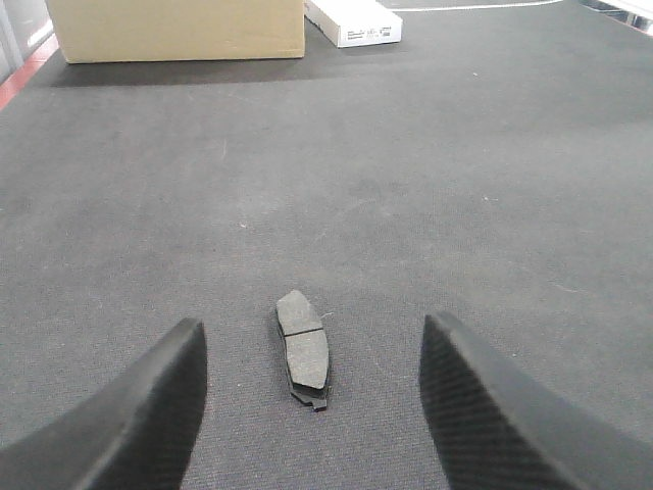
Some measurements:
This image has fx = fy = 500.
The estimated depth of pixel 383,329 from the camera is 16.5 in.
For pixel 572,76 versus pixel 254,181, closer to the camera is pixel 254,181.
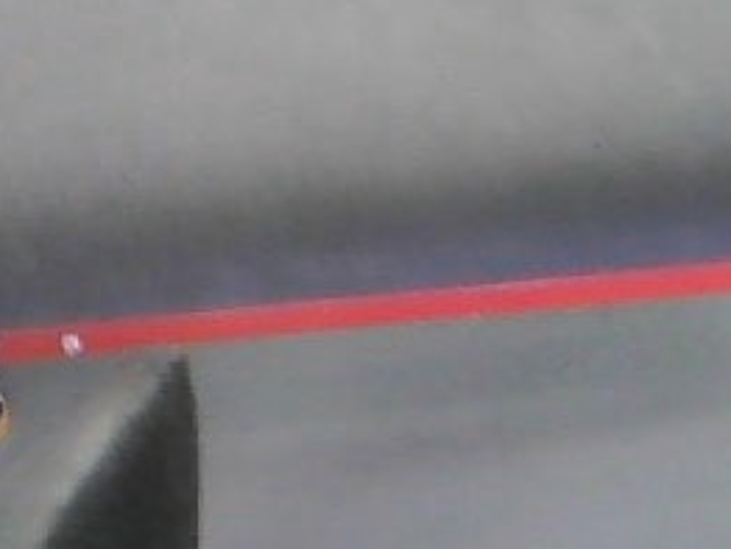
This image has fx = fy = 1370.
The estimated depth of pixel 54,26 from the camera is 24.0 in.
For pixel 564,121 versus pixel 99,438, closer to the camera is pixel 99,438.
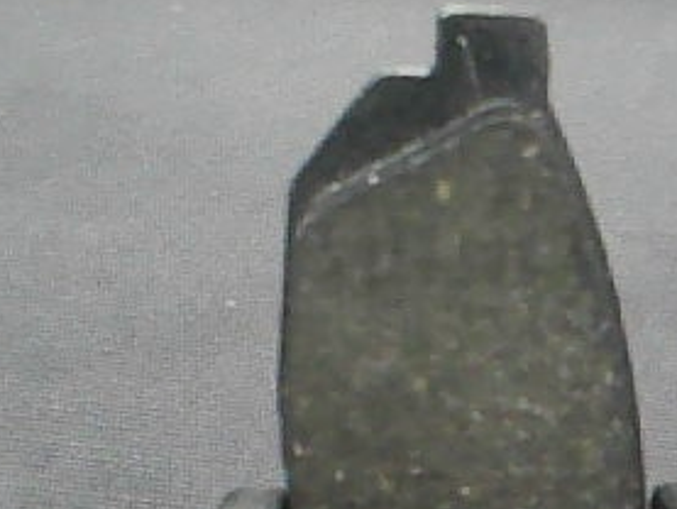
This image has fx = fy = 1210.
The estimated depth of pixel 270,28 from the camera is 25.2 in.
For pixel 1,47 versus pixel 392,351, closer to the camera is pixel 392,351.
